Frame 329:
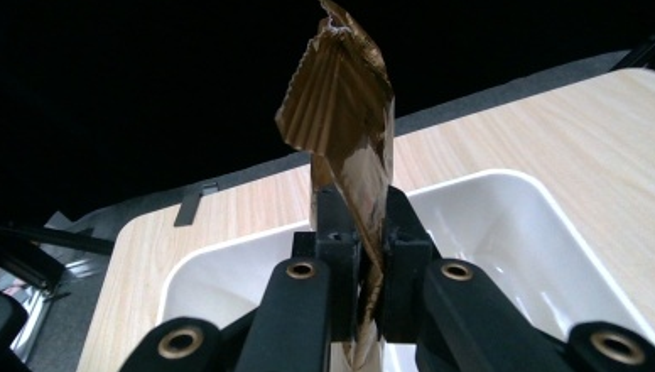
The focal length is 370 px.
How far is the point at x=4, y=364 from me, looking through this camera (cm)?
Roughly 35.7 centimeters.
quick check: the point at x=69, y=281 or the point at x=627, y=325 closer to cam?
The point at x=627, y=325.
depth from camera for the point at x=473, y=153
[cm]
Roughly 36.6 centimeters.
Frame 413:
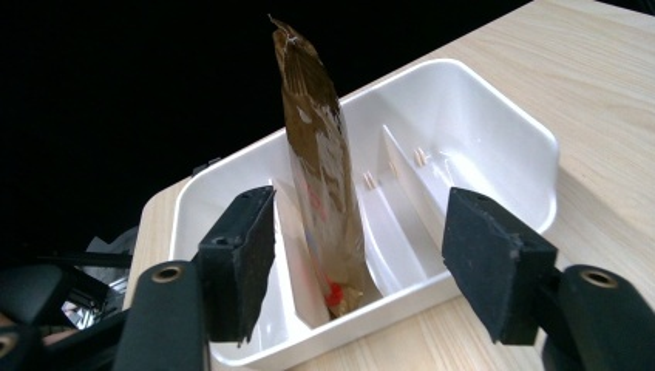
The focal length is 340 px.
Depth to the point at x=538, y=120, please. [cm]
Roughly 29.8 centimeters.
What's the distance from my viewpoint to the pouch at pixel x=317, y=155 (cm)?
Roughly 16.8 centimeters.
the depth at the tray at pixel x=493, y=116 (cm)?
Roughly 21.7 centimeters.
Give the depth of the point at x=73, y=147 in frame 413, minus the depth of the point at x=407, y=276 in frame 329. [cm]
93.9 centimeters.
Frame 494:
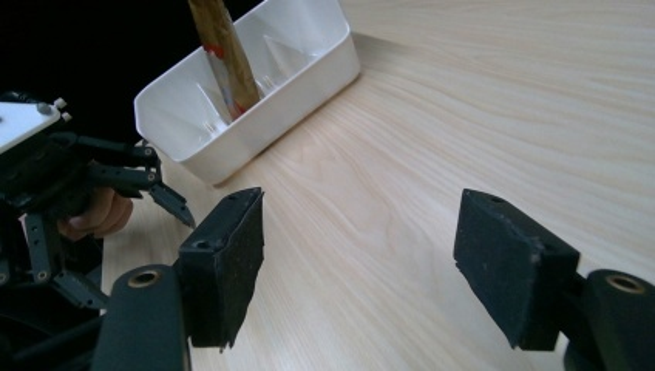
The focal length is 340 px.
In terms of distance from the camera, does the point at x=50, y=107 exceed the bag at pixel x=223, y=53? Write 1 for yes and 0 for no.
0
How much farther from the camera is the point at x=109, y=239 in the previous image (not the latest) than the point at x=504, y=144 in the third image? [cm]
107.1 centimeters.
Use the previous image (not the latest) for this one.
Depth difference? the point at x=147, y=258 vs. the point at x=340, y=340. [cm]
Roughly 15.8 centimeters.
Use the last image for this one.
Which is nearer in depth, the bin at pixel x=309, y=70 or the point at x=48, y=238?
The point at x=48, y=238.
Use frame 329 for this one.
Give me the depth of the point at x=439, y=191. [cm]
Roughly 23.2 centimeters.
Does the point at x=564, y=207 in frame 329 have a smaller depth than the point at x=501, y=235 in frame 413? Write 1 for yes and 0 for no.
0
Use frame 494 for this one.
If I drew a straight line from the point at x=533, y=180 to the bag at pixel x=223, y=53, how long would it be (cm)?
Roughly 28.9 centimeters.
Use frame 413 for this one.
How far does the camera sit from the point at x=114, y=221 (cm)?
Roughly 125.4 centimeters.
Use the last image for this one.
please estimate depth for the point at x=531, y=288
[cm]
Roughly 6.8 centimeters.
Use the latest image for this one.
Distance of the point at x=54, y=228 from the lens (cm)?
Roughly 23.3 centimeters.
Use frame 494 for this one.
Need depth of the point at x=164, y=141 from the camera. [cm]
Roughly 35.8 centimeters.
